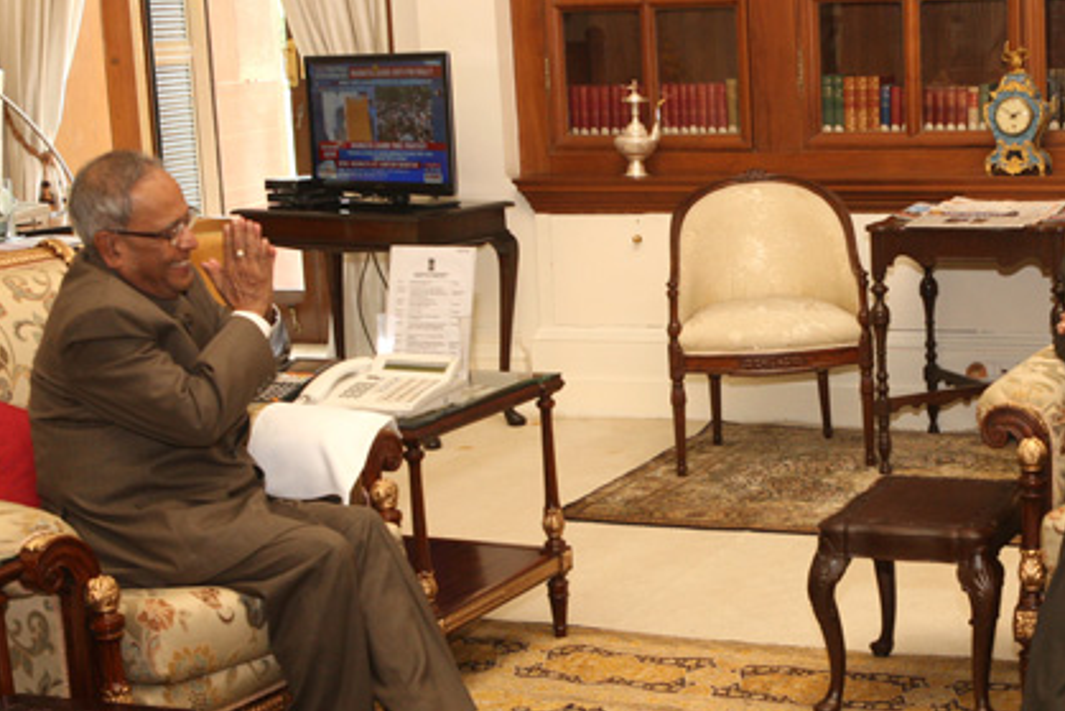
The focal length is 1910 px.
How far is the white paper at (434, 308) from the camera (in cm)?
418.0
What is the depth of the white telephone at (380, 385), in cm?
416.4
